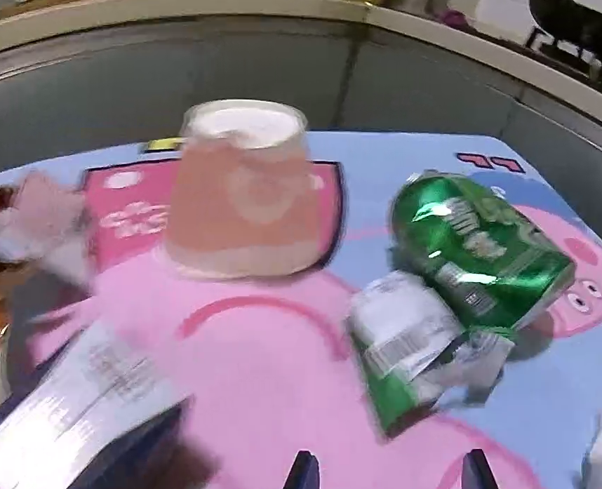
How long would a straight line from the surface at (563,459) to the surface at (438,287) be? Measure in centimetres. Close to 10.8 centimetres.
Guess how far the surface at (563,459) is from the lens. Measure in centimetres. About 15.8 centimetres from the camera.
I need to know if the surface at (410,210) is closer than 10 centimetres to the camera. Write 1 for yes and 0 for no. 0
